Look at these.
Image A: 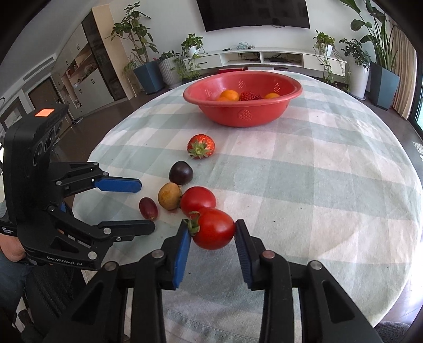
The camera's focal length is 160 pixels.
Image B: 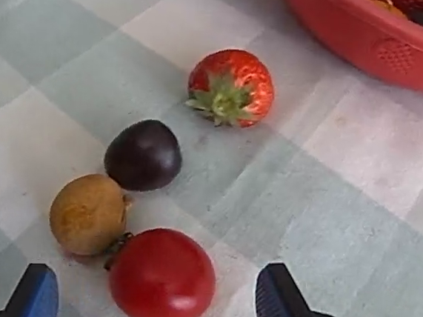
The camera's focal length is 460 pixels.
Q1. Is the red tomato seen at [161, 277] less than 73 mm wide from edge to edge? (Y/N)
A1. Y.

